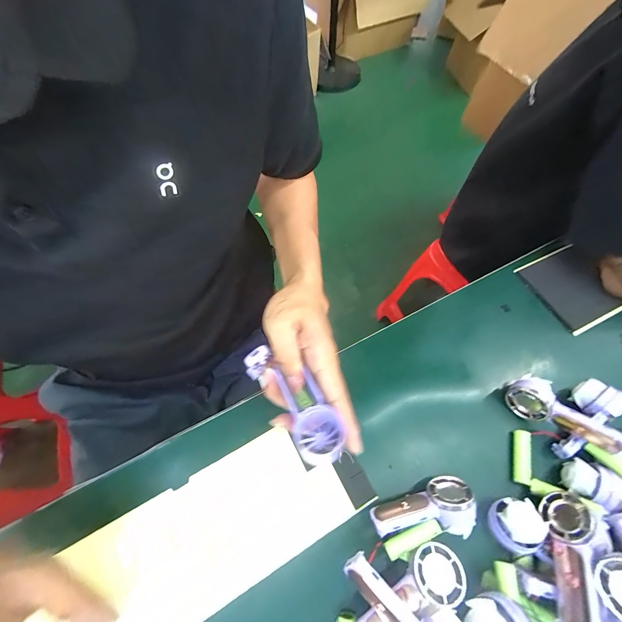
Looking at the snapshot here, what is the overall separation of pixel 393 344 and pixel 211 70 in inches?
12.52

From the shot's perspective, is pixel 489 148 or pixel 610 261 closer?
pixel 610 261

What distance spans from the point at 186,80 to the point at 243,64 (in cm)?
4.2

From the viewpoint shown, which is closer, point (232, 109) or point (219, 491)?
point (232, 109)

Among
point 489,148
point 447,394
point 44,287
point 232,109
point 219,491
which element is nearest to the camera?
point 232,109

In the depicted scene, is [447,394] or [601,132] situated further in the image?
[601,132]

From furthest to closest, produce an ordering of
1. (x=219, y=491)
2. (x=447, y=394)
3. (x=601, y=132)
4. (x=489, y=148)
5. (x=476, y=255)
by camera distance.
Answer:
(x=476, y=255)
(x=489, y=148)
(x=601, y=132)
(x=447, y=394)
(x=219, y=491)

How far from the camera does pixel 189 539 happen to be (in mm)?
255

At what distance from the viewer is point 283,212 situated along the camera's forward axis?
0.374m

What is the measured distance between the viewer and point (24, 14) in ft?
0.362

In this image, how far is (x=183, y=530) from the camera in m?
0.258

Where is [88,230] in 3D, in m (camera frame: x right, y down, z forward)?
(-0.171, -0.061, 0.221)

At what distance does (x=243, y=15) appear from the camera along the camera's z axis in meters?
0.181

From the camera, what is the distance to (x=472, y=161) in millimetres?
2237

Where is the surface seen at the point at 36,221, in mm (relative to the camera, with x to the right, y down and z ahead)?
(-182, -59, 191)

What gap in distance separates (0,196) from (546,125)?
699mm

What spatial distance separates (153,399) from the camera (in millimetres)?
446

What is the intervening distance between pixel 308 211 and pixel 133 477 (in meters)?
0.354

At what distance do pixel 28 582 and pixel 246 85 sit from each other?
1.191ft

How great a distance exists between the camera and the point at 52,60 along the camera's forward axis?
12.0 cm

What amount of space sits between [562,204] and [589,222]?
0.210 ft

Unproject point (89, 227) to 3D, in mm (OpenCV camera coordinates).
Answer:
(-169, -64, 219)

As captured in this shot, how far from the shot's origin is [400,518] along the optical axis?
0.250 metres
